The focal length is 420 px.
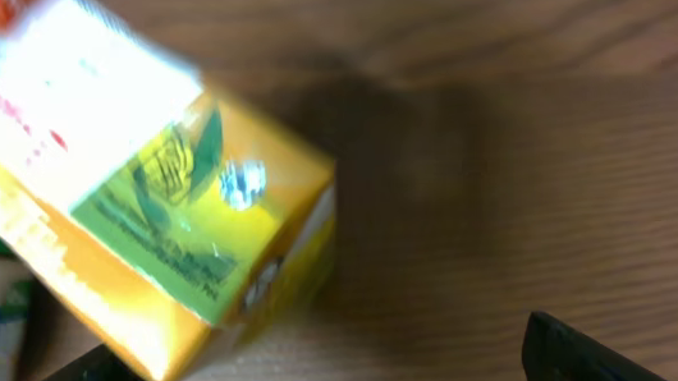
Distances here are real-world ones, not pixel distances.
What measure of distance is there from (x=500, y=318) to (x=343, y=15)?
16.7 cm

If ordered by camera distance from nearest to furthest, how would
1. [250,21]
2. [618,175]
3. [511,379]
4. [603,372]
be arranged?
[603,372], [511,379], [618,175], [250,21]

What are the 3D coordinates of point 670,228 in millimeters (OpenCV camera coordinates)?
(152, 17, 191)

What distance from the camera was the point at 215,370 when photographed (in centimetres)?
17.2

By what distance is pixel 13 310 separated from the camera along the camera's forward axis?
0.489 feet

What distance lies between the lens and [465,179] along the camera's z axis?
19.6cm

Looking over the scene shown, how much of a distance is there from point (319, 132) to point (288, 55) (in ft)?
0.148

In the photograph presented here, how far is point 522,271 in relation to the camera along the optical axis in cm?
18.5

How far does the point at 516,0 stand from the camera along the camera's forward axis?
0.224 m

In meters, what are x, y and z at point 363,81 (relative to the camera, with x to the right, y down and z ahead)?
(0.012, -0.055, 0.210)

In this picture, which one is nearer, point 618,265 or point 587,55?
point 618,265

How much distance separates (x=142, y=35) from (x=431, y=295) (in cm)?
19.5

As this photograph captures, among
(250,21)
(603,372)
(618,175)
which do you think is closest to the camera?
(603,372)

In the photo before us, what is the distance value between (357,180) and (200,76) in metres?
0.096

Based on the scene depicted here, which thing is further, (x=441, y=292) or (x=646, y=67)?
(x=646, y=67)

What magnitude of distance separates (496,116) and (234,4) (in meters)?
0.148

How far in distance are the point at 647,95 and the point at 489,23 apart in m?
0.086

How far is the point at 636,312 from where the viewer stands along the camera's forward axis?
0.180 m

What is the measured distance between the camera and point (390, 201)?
0.193m

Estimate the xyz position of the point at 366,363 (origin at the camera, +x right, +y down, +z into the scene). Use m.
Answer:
(0.012, 0.074, 0.174)

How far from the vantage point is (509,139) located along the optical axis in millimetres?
202

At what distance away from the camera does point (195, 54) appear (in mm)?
213

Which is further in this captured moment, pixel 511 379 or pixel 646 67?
pixel 646 67
